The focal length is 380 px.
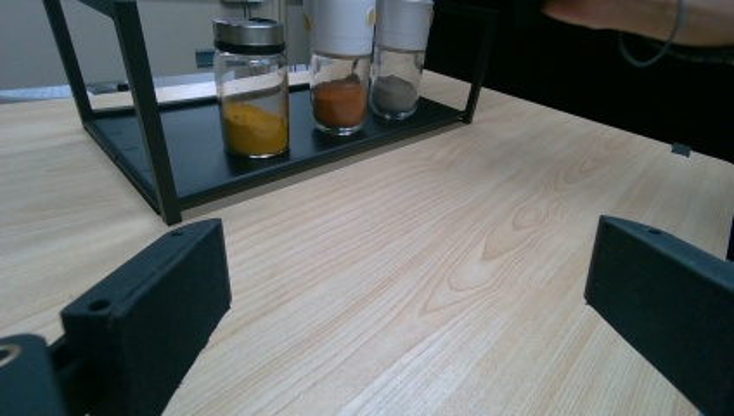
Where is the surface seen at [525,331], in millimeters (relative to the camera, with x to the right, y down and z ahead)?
(96, 75, 228)

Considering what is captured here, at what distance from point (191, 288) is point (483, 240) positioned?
0.859 feet

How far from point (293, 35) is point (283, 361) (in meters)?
1.968

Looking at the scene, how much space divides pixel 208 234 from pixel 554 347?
214 mm

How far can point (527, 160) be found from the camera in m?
0.450

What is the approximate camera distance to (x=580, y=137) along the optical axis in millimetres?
546

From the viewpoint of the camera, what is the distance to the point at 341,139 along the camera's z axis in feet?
1.372

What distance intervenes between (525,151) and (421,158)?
0.148 metres

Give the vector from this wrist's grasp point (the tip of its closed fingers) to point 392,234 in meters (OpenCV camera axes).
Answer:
(0.010, 0.013, 0.183)

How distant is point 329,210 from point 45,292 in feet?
0.621

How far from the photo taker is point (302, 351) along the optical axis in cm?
20.1

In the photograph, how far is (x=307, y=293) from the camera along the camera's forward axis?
235mm

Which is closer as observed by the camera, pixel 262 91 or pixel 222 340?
pixel 222 340

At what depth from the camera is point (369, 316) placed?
0.738 ft

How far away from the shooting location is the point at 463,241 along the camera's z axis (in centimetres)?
29.9

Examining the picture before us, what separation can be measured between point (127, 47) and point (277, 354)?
185 mm

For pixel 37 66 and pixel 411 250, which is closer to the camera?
pixel 411 250

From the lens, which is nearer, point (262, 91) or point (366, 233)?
point (366, 233)

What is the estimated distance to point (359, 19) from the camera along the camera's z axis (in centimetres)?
36.5

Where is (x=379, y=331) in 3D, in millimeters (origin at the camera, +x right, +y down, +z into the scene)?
(7, 71, 216)

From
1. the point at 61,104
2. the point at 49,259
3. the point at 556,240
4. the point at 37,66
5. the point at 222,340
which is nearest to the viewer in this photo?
the point at 222,340

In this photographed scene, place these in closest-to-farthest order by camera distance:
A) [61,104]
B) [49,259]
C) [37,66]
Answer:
[49,259], [61,104], [37,66]

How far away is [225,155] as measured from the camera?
0.361m

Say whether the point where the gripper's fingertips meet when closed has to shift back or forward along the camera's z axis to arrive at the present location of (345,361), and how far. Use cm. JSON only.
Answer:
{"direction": "forward", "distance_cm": 8.5}

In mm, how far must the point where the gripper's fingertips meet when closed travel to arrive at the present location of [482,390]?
126

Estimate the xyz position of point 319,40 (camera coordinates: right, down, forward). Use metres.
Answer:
(-0.048, -0.169, 0.377)

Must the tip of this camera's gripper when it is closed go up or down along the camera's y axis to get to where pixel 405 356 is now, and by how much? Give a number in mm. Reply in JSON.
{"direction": "down", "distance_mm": 73}
